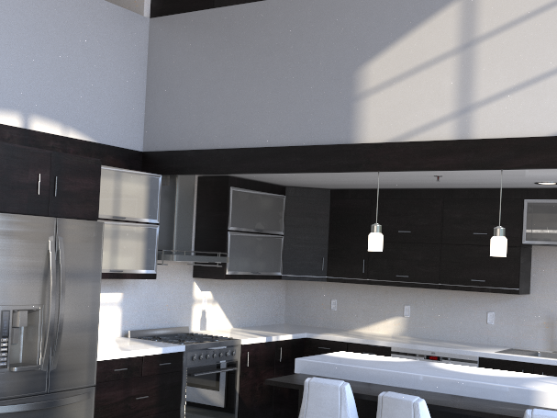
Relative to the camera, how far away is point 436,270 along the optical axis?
7.35m

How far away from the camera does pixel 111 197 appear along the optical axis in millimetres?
5923

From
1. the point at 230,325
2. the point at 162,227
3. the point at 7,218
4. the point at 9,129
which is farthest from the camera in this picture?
the point at 230,325

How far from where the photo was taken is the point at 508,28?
5.11 metres

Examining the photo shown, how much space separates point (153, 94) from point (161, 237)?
3.84 ft

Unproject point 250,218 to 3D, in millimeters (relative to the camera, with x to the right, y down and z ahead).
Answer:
(-259, 85, 7401)

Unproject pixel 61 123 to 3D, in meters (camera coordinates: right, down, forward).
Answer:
(-1.58, -0.62, 5.98)

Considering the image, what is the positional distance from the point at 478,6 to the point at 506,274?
2.64 metres

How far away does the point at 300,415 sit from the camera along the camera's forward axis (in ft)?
14.5

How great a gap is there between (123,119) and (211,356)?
2010mm

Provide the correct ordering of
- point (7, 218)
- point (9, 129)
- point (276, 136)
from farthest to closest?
point (276, 136) → point (9, 129) → point (7, 218)

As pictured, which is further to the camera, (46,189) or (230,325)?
(230,325)

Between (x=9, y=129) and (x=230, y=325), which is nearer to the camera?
(x=9, y=129)

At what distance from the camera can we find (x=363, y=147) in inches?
219

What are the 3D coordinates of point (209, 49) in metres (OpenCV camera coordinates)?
(-0.54, -1.24, 6.40)

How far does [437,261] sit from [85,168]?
135 inches

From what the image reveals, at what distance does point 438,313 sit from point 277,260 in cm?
160

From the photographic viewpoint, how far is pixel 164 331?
22.3 feet

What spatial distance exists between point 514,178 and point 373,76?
1.52m

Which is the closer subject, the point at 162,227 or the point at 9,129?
the point at 9,129

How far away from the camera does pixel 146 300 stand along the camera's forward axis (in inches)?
266

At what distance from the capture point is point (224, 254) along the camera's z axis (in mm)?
7098

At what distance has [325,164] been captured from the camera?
5720 mm
